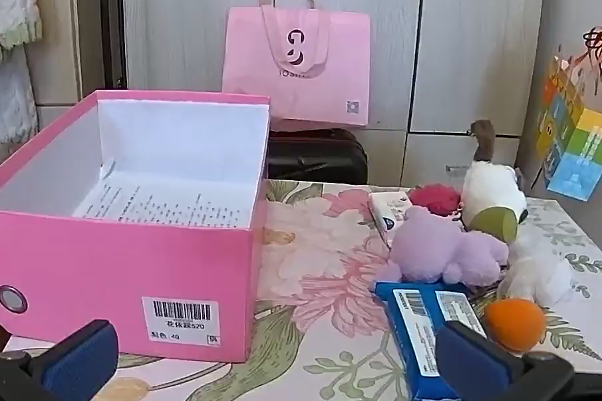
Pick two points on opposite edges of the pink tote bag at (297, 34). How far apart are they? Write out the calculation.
Real size ≈ 31.3 cm
Opposite edges: (226, 32), (370, 38)
Apparent size = √((370 - 226)² + (38 - 32)²) = 144 px
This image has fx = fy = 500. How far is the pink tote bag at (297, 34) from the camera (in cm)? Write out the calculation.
Depth = focal length · real size / apparent size = 500 · 31.3 / 144 = 108.7 cm
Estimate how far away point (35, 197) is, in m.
0.406
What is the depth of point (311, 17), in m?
1.025
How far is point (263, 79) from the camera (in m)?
1.032
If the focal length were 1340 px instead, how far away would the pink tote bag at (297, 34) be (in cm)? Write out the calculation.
Depth = focal length · real size / apparent size = 1340 · 31.3 / 144 = 291.3 cm
